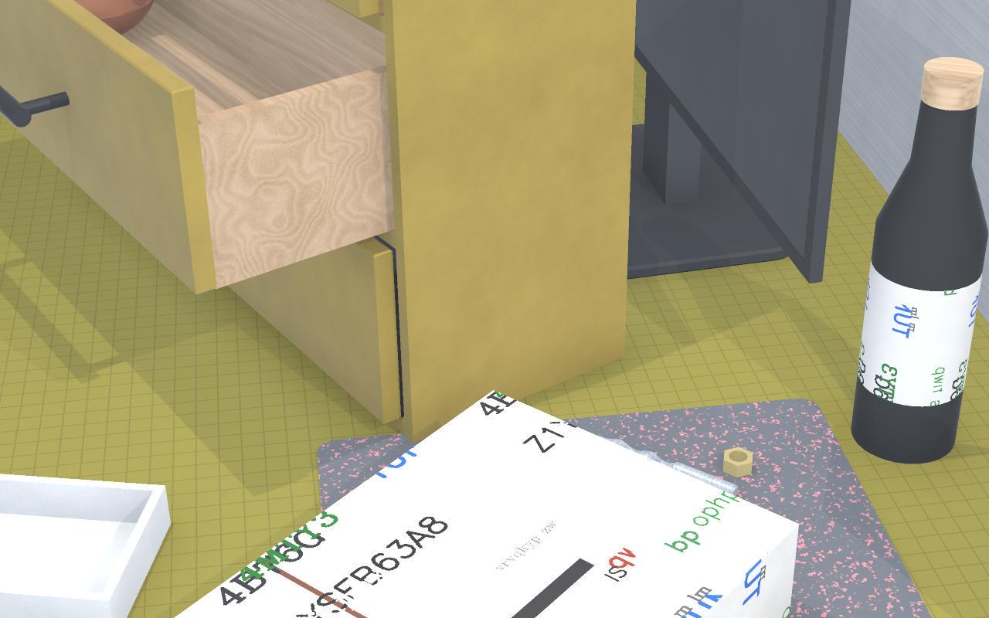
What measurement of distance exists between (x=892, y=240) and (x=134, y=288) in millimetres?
519

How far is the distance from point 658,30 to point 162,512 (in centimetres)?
48.1

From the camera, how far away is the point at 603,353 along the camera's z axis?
1038 mm

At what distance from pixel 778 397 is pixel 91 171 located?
0.427 m

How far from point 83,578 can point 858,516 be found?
417 mm

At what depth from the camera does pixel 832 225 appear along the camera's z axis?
47.17 inches

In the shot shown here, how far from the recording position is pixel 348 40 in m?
0.979

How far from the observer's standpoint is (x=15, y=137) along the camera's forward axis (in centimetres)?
134.2

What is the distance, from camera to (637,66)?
144.9 cm

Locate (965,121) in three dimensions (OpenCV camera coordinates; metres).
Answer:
(0.243, -0.097, 0.861)

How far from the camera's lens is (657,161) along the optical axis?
121.2 centimetres

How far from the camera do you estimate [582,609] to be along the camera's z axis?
2.496 feet

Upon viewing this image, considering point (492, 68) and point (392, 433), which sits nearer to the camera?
point (492, 68)

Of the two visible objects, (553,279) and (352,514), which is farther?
(553,279)

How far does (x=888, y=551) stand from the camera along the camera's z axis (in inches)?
34.86

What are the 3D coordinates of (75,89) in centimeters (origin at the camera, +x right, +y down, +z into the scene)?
(-23.0, -12.0, 91.4)

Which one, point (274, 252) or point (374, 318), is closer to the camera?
point (274, 252)
